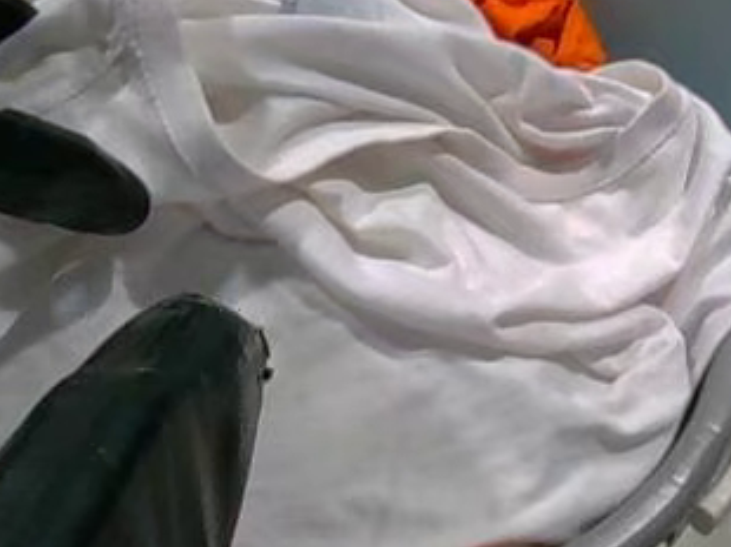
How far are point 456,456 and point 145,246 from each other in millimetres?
115

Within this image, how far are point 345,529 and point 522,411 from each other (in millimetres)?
68

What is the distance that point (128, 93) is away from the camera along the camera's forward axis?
0.32 m

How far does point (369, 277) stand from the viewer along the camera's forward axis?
1.015 feet

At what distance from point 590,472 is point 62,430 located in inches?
9.71

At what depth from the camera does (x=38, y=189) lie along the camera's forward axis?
10.66 inches

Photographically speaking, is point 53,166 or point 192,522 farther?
point 53,166

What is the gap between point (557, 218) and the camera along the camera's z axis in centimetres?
36.0

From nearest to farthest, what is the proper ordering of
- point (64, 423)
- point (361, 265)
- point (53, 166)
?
point (64, 423) < point (53, 166) < point (361, 265)

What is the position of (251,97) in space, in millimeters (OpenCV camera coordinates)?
(-36, -56, 321)

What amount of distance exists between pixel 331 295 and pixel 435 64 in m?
0.10

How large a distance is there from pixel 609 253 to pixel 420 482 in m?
0.12

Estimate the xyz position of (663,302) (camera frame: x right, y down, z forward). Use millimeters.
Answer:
(113, 11, 350)

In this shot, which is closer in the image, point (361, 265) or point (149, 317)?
point (149, 317)

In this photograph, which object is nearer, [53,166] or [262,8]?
[53,166]

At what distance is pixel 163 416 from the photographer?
0.08 meters

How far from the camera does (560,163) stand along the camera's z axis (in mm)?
388

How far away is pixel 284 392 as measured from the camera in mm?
295

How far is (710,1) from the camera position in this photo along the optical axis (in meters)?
0.45

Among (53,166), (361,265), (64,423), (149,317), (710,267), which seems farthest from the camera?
(710,267)

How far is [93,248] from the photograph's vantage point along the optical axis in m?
0.31

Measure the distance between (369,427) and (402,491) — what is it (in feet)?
0.07

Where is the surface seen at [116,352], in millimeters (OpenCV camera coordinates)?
(-21, 7, 87)
